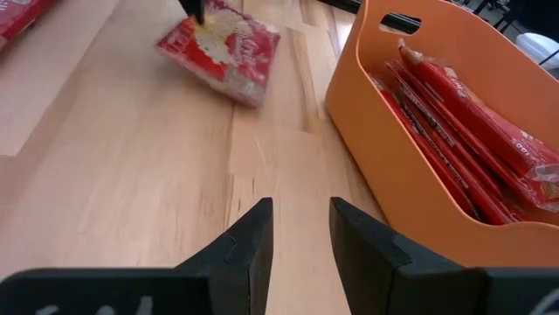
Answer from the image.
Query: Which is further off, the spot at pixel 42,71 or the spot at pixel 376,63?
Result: It would be the spot at pixel 376,63.
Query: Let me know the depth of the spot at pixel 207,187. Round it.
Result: Around 21 centimetres.
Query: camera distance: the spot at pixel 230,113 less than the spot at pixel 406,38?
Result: yes
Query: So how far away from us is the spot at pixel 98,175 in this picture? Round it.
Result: I'd say 19 centimetres.
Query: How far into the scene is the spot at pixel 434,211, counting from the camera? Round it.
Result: About 19 centimetres.
